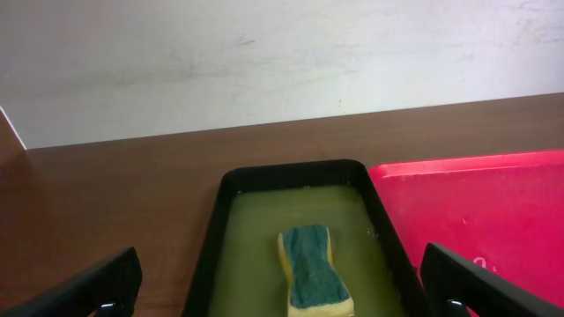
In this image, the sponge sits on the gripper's right.
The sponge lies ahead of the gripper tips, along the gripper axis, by 3.3 inches.
